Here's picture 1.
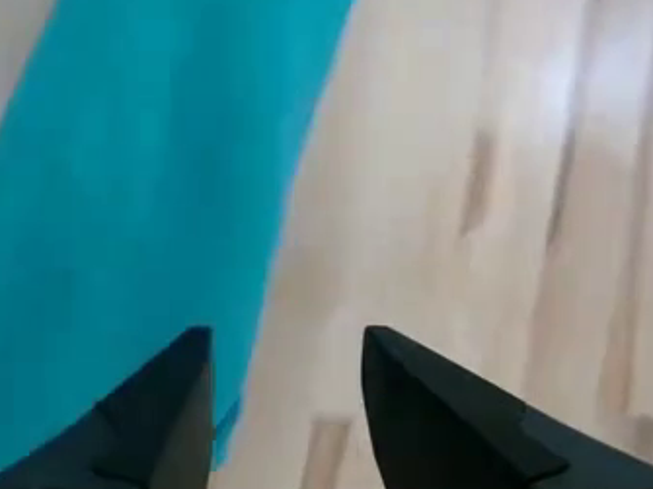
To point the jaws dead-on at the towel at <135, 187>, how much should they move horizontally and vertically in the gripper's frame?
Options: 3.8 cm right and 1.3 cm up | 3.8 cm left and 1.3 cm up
3.8 cm left and 1.3 cm up
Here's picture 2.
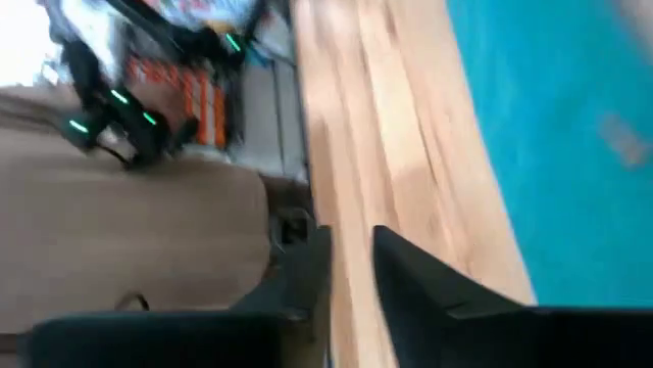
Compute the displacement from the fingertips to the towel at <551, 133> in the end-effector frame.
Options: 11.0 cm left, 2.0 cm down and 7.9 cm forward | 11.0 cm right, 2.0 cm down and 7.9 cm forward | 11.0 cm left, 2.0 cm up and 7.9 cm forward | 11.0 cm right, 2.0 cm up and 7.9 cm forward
11.0 cm right, 2.0 cm up and 7.9 cm forward
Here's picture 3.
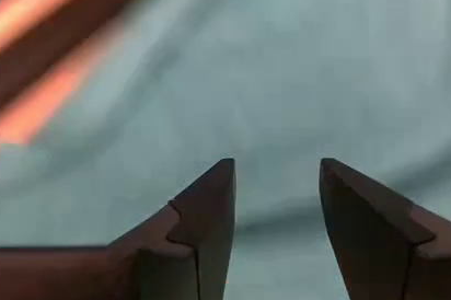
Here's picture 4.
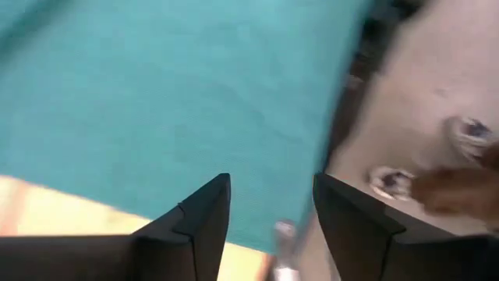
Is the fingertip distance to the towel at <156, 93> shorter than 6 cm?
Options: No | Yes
No
